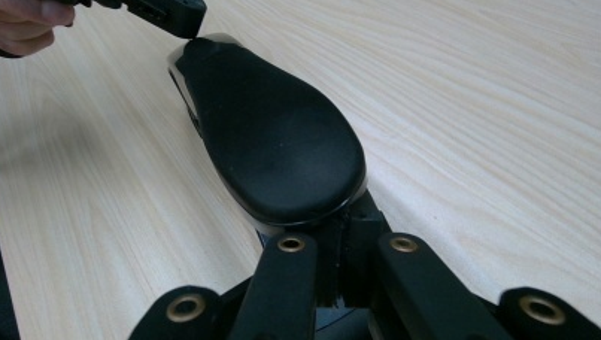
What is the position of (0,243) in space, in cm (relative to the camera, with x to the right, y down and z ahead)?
(-22.1, 5.4, 23.5)

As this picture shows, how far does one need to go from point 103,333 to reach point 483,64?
326mm

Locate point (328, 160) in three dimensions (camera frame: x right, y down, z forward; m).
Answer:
(0.008, -0.003, 0.092)

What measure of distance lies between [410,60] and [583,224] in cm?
16.6

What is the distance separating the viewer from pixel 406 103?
248 mm

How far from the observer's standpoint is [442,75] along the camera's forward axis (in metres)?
0.258

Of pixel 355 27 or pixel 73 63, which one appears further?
pixel 73 63

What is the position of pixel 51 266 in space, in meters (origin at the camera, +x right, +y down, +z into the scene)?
(-0.171, 0.066, 0.219)

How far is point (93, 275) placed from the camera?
0.211 m

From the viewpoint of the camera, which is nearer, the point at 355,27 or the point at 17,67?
the point at 355,27

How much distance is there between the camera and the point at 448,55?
26.8 centimetres

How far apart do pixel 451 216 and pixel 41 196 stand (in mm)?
303

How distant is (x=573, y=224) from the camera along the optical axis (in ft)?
0.605

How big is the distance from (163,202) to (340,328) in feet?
0.493

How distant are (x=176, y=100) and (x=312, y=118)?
218 mm

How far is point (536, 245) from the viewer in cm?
18.1

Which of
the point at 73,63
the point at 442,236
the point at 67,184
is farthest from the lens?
the point at 73,63

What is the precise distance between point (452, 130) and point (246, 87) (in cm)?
15.5

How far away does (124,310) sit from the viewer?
0.195 m

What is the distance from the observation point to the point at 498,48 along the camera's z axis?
0.264 m

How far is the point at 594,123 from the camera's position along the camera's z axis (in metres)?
0.217

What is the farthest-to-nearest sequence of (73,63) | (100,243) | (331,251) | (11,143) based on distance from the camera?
(73,63), (11,143), (100,243), (331,251)

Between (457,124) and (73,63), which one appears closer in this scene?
(457,124)
